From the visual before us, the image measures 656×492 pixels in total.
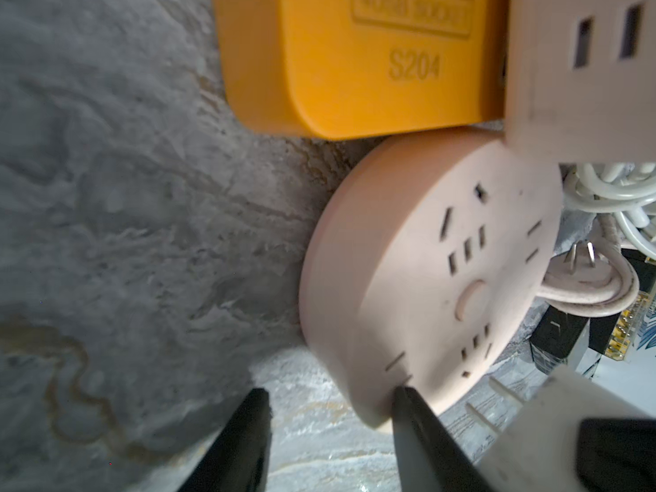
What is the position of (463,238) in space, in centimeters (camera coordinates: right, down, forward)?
(3.6, -0.2, 7.8)

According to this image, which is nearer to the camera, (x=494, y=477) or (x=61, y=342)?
(x=61, y=342)

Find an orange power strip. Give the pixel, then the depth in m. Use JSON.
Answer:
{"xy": [351, 65], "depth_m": 0.050}

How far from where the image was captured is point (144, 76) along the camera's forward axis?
0.192ft

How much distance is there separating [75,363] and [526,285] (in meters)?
0.141

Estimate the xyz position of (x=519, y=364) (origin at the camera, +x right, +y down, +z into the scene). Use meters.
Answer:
(0.162, 0.094, 0.251)

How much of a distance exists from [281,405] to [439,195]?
0.283ft

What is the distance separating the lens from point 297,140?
8.1 centimetres

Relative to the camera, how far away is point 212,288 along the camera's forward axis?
0.079 metres

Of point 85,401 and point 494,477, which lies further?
point 494,477

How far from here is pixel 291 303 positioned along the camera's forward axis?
96 millimetres

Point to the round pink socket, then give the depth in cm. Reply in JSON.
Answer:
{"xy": [420, 274], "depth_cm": 7.4}

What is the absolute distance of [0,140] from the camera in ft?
0.166

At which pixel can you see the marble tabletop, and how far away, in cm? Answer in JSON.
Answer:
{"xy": [97, 219], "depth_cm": 6.1}

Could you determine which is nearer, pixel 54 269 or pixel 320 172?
pixel 54 269

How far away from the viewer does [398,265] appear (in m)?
0.069

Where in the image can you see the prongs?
[508,392]

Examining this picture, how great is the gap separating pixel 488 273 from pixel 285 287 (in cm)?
6.3

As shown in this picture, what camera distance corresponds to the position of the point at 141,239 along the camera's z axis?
0.067 m

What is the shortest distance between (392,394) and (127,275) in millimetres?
76

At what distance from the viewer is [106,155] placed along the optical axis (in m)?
0.059
